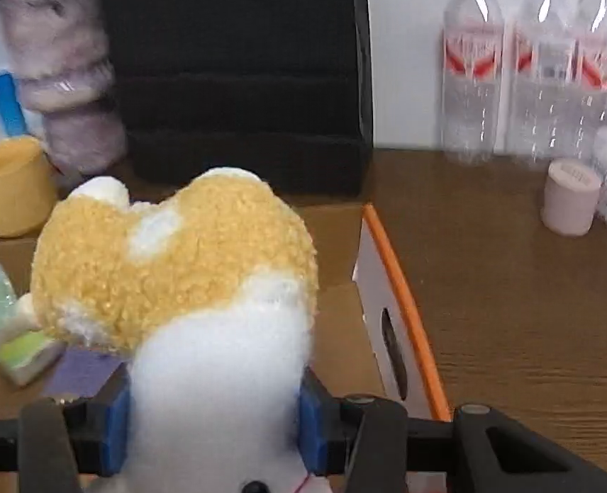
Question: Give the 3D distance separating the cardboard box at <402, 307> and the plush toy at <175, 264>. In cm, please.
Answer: Roughly 18.8cm in a straight line.

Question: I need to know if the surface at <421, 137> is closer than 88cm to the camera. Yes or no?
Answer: yes

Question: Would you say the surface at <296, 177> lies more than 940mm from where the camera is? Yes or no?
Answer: no

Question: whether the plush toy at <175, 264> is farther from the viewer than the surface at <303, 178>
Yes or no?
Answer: no

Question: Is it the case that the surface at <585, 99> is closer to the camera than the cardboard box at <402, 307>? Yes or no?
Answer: no

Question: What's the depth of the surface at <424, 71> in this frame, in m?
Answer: I'd say 0.568m.

